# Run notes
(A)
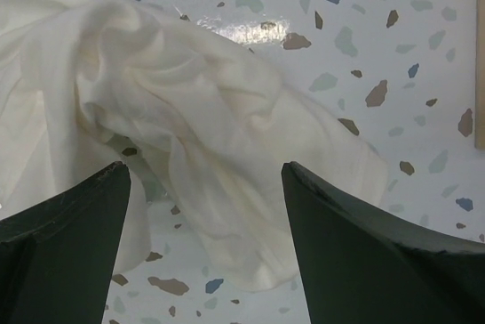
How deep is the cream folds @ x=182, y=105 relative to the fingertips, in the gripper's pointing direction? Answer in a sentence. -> The forward distance from the fingertips along the approach axis to the cream folds @ x=182, y=105 is 1.7 inches.
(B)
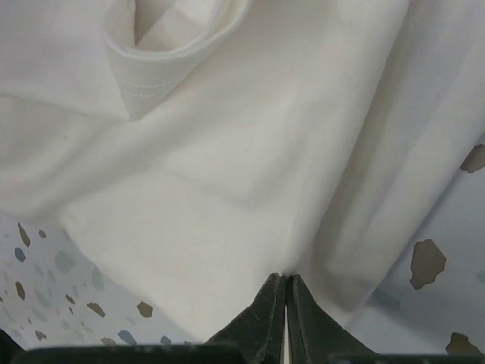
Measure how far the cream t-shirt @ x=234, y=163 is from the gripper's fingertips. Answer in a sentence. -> Measured at the fingertips, my distance to the cream t-shirt @ x=234, y=163 is 2.0 inches.
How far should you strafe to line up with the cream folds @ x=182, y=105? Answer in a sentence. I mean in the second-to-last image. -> Relative to the jaws, the side-to-side position of the cream folds @ x=182, y=105 is 0.5 inches left.
